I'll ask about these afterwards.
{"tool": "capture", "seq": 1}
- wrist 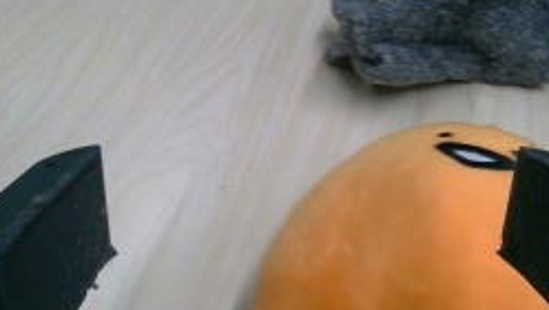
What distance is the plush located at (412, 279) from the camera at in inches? The camera is 6 in from the plush located at (412, 279).
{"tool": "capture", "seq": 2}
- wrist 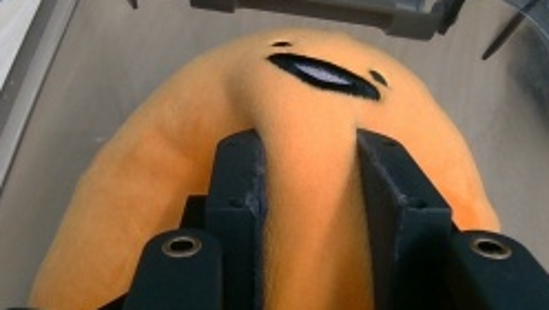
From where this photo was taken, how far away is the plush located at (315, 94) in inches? It's roughly 4 in from the lens.
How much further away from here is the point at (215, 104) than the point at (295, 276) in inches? Depth difference is 1 in.
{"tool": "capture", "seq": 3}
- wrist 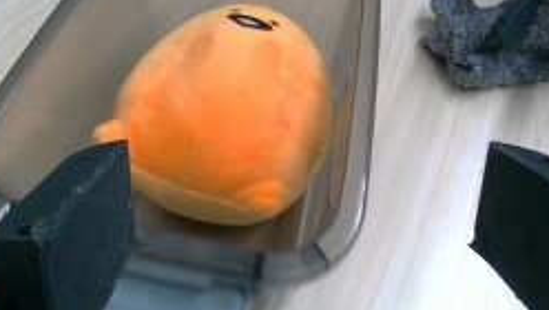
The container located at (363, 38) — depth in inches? The camera is 10 in from the container located at (363, 38).
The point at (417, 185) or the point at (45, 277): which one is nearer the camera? Looks like the point at (45, 277).
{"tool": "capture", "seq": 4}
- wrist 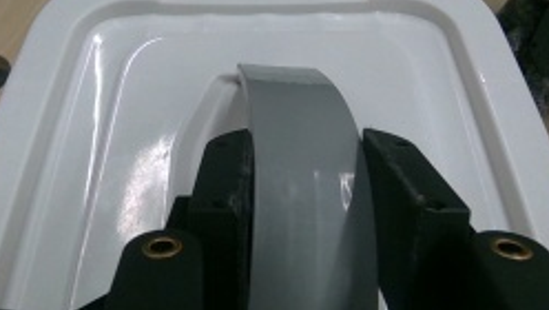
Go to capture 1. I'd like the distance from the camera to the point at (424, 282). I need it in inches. 5 in or so.
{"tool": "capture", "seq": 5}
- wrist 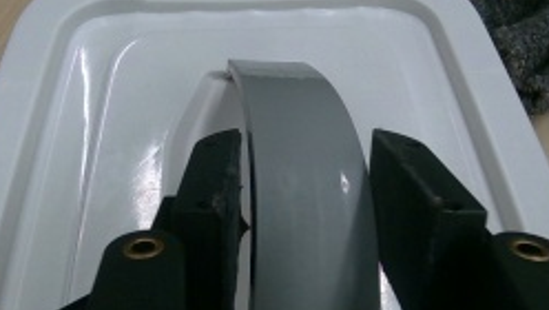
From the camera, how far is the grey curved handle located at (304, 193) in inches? The depth is 3 in.
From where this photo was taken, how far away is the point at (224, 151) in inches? Roughly 4 in from the viewpoint.
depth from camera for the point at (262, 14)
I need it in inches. Around 7 in.
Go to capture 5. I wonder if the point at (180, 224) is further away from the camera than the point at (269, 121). No.
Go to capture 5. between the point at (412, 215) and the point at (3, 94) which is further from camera The point at (3, 94) sits farther back.
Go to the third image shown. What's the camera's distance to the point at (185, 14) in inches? That's 14 in.
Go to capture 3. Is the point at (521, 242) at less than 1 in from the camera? No.
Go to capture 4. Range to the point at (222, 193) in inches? That's 3 in.
